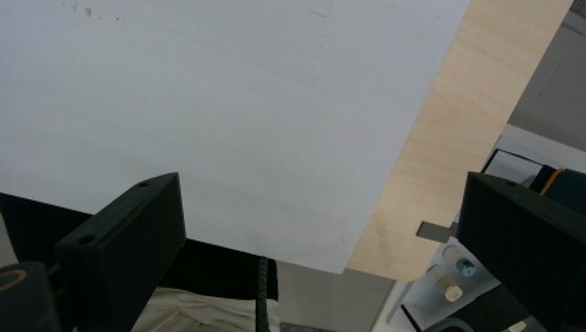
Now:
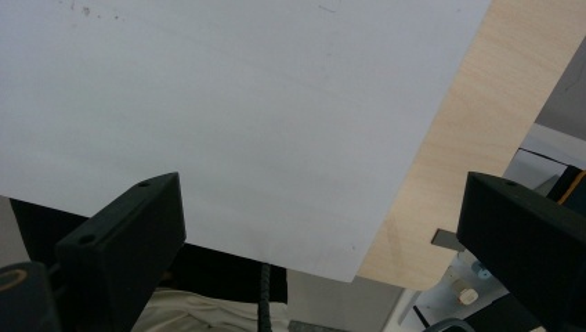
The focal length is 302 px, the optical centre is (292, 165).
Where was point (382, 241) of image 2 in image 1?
[370, 234]
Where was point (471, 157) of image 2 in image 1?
[452, 152]
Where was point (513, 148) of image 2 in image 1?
[490, 145]
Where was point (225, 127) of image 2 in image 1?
[222, 124]
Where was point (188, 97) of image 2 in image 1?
[186, 95]
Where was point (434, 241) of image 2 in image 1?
[419, 233]
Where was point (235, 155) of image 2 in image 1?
[231, 151]
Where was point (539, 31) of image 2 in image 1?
[510, 37]
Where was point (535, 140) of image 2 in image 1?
[513, 142]
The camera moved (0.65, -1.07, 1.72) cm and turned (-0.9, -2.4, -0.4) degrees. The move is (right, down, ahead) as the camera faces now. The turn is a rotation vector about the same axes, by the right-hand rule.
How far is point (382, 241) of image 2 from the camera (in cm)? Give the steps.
In image 1: (370, 234)
Lens distortion: small
Without the rotation = (370, 234) rotated by (0.9, 2.4, 0.4) degrees = (383, 230)
Disparity in y = 230 - 241 = -11 px
Pixels from centre = 230 - 165 = 65 px
Depth = (focal length * move down - pixels from centre * move ahead) / disparity = (302 * (-1.07) - 65 * 1.72) / (-11) = (-323.14 - 111.8) / (-11) = -434.94 / (-11) = 39.5 cm
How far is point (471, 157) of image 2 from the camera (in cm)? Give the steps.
In image 1: (452, 152)
Lens distortion: small
Without the rotation = (452, 152) rotated by (0.9, 2.4, 0.4) degrees = (469, 148)
Disparity in y = 148 - 157 = -9 px, too small to triangulate
Depth: about 37.4 cm
